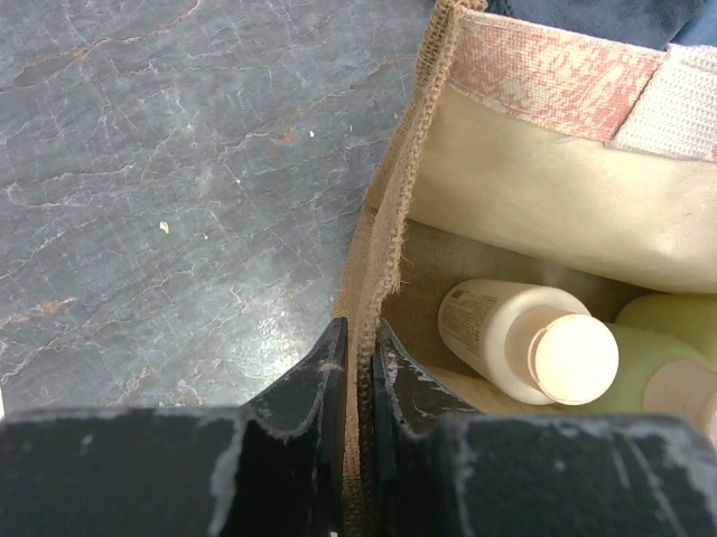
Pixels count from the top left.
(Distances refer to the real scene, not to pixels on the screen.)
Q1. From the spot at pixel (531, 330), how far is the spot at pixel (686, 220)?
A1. Approximately 84 mm.

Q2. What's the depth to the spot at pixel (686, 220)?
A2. Approximately 185 mm.

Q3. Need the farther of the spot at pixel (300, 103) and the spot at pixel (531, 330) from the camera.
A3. The spot at pixel (300, 103).

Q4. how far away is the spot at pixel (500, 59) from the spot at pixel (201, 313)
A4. Approximately 309 mm.

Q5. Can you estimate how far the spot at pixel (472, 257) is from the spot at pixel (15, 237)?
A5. Approximately 375 mm.

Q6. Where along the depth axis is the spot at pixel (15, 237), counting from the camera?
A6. Approximately 352 mm.

